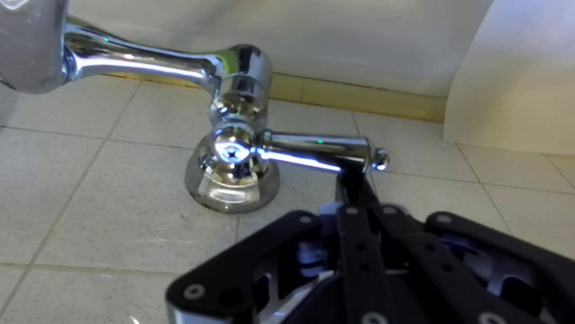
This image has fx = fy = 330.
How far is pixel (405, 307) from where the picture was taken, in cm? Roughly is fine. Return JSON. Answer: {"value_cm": 8}
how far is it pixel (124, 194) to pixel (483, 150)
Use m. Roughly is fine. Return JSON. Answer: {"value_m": 0.34}
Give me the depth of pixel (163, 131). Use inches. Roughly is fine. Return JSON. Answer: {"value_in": 11}
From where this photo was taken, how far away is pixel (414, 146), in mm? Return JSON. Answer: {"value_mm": 329}
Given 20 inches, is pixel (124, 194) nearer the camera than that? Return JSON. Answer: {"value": true}
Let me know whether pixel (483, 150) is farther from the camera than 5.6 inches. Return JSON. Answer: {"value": true}
